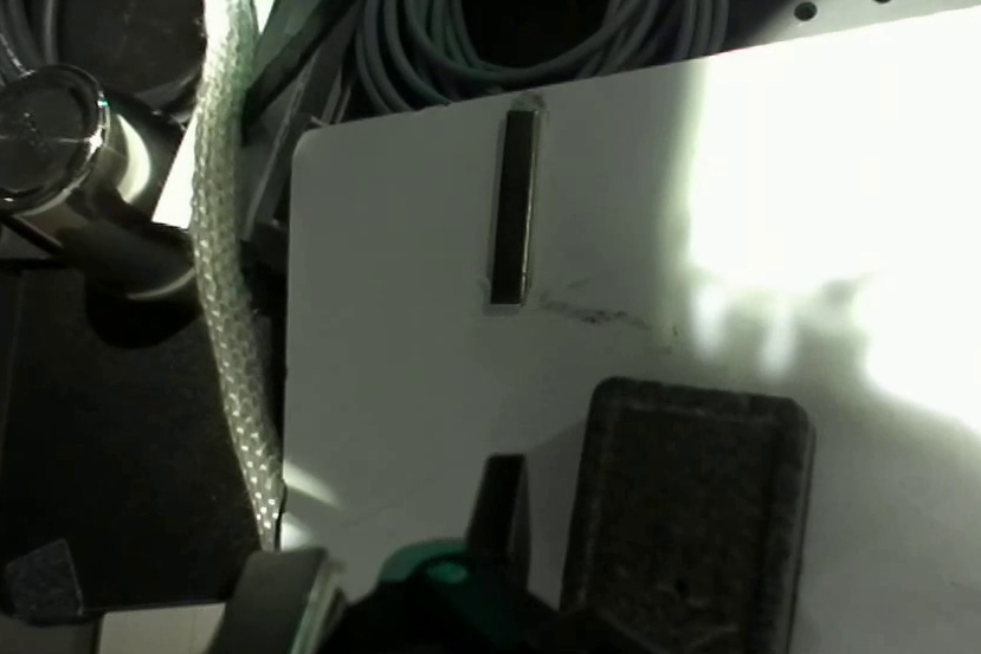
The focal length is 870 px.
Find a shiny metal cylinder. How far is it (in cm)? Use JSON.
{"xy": [70, 153], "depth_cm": 28.6}
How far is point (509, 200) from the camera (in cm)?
25.8
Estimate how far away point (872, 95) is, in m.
0.245
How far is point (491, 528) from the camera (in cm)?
12.6
